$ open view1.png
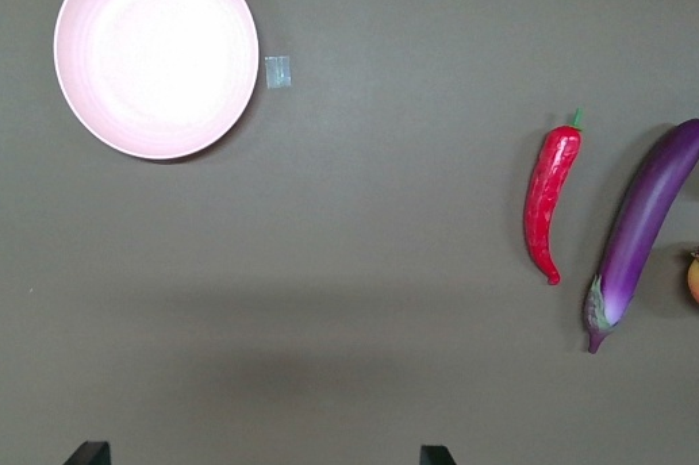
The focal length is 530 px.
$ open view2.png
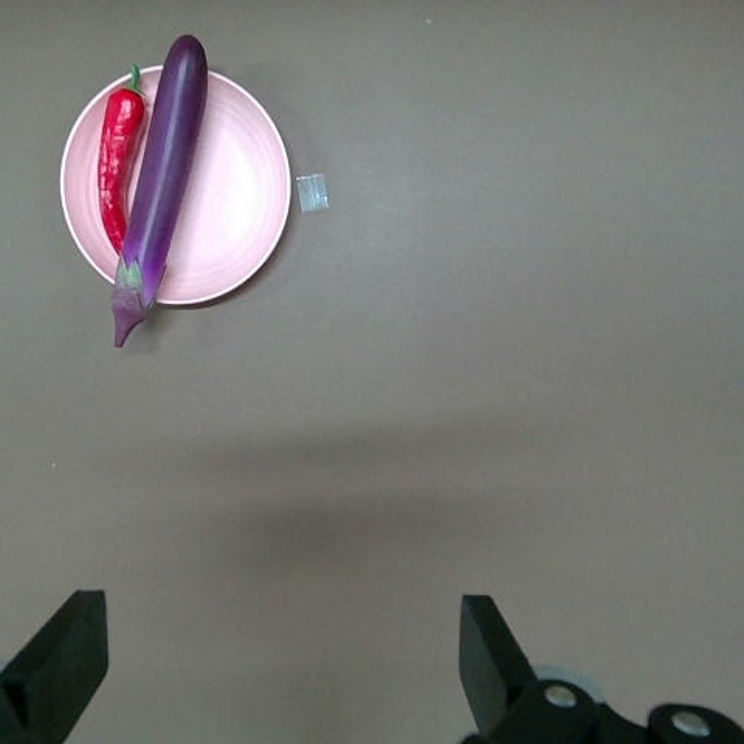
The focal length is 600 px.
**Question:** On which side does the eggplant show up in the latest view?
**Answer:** left

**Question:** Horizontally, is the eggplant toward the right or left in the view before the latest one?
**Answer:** right

